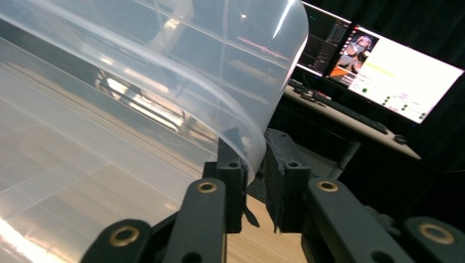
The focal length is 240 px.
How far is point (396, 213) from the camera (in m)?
2.00
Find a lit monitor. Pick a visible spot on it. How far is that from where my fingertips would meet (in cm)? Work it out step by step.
Where the fingertips would meet: at (250, 145), depth ≈ 11.2 cm
Lit monitor: at (395, 77), depth ≈ 139.1 cm
Ahead = object depth - fingertip depth = 139.1 - 11.2 = 127.9 cm
Right of the fingertips ≈ 95.1 cm
Down from the fingertips ≈ -32.6 cm
Distance = √(ahead² + right² + down²) = √(127.9² + 95.1² + (-32.6)²) = 162.7 cm
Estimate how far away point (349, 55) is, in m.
1.43
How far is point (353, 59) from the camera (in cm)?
143.0
